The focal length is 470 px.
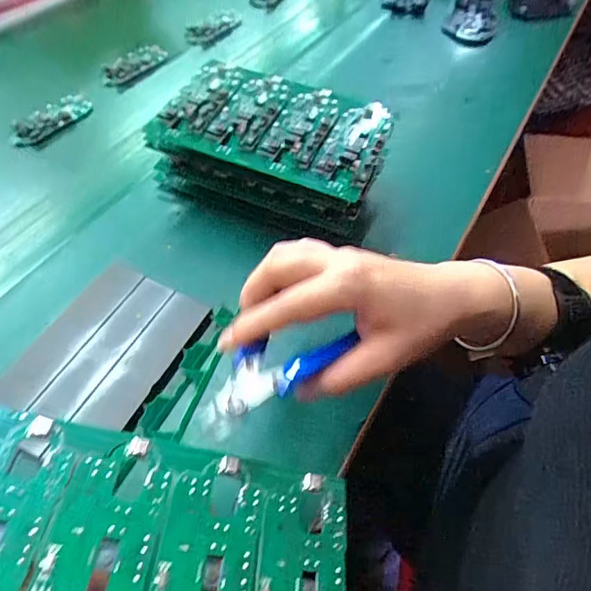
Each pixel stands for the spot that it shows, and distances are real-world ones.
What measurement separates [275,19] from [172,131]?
46.7 centimetres

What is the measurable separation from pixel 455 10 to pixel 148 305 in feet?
2.491

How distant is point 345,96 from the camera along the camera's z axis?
2.704 feet

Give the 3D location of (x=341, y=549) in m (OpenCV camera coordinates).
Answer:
(0.024, 0.134, 0.247)

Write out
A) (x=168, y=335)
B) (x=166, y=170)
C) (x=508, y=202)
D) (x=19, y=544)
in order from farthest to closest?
(x=508, y=202)
(x=166, y=170)
(x=168, y=335)
(x=19, y=544)

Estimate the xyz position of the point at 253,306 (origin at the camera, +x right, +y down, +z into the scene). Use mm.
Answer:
(-24, 6, 267)

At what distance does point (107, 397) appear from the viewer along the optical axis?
1.051ft

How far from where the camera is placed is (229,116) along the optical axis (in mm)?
389

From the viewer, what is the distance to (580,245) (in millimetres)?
1099

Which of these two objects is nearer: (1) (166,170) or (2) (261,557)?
(2) (261,557)

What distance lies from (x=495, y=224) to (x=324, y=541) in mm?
938

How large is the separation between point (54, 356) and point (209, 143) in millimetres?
264

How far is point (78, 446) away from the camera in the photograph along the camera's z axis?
0.770 ft

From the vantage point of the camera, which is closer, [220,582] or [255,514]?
[220,582]

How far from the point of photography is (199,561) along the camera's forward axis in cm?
22.1

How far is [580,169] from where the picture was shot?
1.025 metres

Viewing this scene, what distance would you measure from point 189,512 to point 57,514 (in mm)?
59

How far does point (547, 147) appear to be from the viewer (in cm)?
103.5

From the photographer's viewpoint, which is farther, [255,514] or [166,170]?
[166,170]

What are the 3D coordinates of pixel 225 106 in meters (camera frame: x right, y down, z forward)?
(-0.059, -0.160, 0.396)

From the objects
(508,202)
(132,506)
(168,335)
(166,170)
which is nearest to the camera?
(132,506)

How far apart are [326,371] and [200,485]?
9.0 centimetres

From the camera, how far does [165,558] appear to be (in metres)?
0.217
